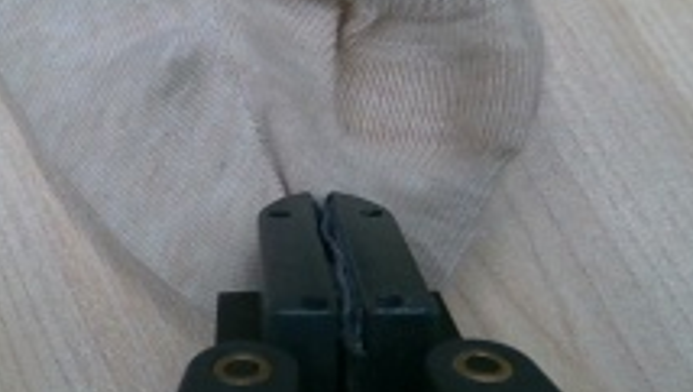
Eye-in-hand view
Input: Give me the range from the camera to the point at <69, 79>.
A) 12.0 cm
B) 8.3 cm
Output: A)
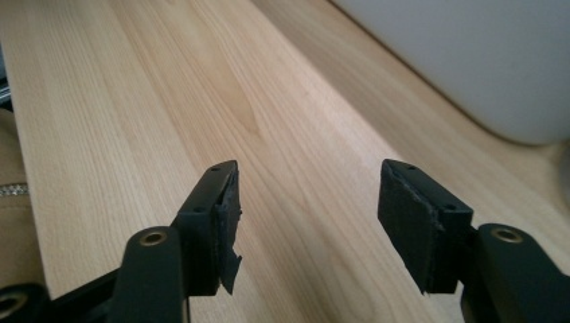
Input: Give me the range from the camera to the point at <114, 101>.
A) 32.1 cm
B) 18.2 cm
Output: B)
